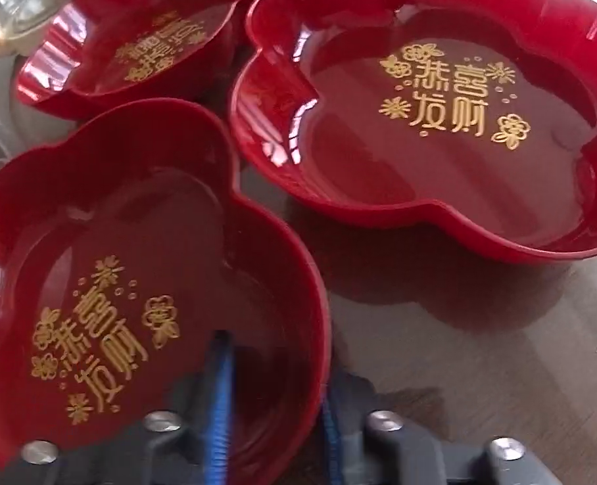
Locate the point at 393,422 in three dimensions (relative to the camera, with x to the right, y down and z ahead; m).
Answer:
(0.021, 0.038, 0.079)

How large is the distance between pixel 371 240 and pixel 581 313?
0.083 meters

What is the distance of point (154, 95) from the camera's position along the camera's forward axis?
0.529 feet

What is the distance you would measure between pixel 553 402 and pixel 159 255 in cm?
14.9

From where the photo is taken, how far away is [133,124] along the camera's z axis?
145mm

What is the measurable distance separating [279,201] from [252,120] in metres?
0.036

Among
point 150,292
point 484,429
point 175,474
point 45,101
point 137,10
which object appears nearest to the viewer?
point 175,474

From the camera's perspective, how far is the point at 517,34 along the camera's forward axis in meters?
0.161

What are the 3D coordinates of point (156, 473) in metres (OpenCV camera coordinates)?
(-0.026, 0.045, 0.066)

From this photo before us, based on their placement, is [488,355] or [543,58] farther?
[543,58]

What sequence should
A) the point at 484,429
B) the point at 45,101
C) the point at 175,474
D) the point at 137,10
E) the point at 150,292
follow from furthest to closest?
the point at 137,10
the point at 45,101
the point at 150,292
the point at 484,429
the point at 175,474

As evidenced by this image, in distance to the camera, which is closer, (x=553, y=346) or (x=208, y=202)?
(x=553, y=346)

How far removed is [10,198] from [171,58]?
12.2cm

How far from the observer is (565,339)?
0.113 m

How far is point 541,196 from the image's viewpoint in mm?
131

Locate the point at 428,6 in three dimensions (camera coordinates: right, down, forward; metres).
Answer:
(0.070, -0.121, 0.177)

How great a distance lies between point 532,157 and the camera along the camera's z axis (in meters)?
0.138

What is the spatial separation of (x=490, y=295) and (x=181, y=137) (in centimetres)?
12.4

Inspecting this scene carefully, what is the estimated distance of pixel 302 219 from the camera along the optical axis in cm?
15.2

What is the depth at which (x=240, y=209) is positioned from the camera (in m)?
0.114

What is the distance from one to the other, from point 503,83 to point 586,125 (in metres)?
0.042

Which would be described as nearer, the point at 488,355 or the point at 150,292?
the point at 488,355

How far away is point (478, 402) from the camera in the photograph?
112 mm
